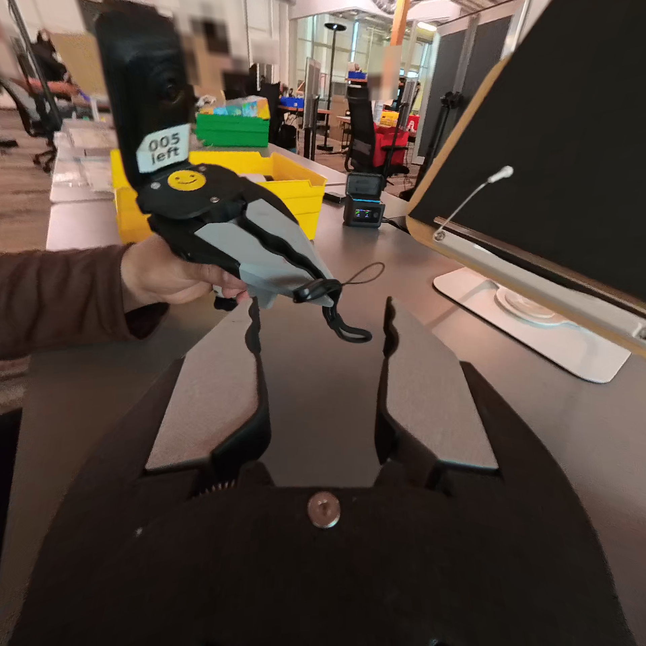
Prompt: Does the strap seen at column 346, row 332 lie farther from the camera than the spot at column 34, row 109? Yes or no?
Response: no

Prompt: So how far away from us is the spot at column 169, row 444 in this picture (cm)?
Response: Looks like 6.4 cm.

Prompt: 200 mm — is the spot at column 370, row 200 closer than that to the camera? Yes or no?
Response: no

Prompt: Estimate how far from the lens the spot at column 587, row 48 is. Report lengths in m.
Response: 0.261 m, roughly.

